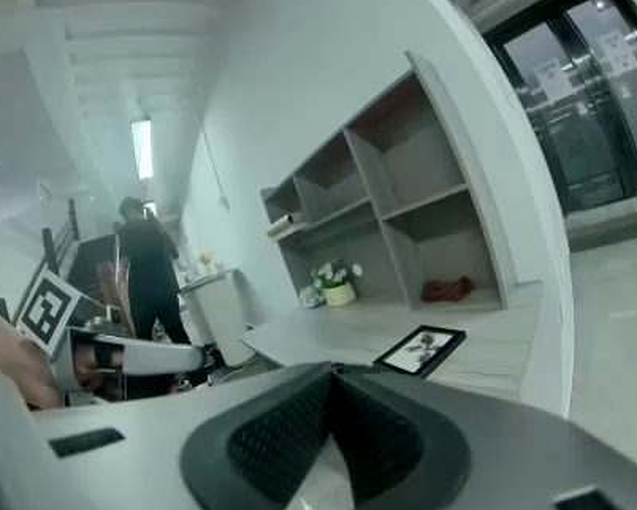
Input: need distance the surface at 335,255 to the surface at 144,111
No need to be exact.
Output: Just about 261 centimetres.
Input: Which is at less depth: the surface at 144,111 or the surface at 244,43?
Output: The surface at 244,43 is nearer the lens.
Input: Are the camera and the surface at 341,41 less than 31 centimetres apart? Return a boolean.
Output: False
